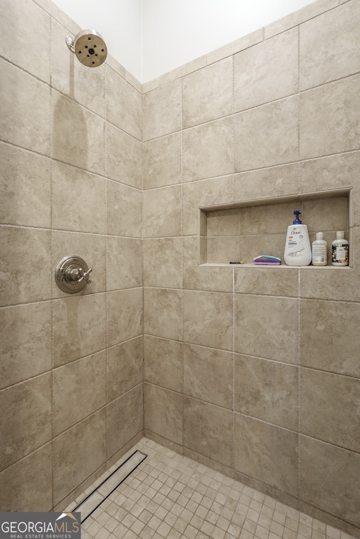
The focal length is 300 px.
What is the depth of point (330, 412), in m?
1.129
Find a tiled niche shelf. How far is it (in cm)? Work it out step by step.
Position in the image: (271, 227)
Edges: (198, 240), (351, 213)
Span in the image = sqrt((351 - 198)**2 + (240 - 213)**2) = 155 px
True span ~ 67.8 cm
Distance from the camera = focal length * true span / span in the image = 300 * 67.8 / 155 = 131.2 cm
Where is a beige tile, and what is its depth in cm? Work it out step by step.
Position in the image: (76, 73)
Edges: (52, 19), (104, 117)
Span in the image = sqrt((104 - 52)**2 + (117 - 19)**2) = 111 px
True span ~ 43.7 cm
Distance from the camera = focal length * true span / span in the image = 300 * 43.7 / 111 = 118.1 cm
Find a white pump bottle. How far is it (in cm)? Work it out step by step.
Position in the image: (297, 244)
Edges: (297, 209), (297, 265)
Span in the image = 265 - 209 = 56 px
True span ~ 22.0 cm
Distance from the camera = focal length * true span / span in the image = 300 * 22.0 / 56 = 117.9 cm
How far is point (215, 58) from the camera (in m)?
1.332
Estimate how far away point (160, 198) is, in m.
1.512
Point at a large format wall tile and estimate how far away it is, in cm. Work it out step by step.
Position in the image: (79, 454)
Edges: (54, 504), (103, 408)
Span in the image = sqrt((103 - 54)**2 + (504 - 408)**2) = 108 px
True span ~ 44.5 cm
Distance from the camera = focal length * true span / span in the image = 300 * 44.5 / 108 = 123.6 cm
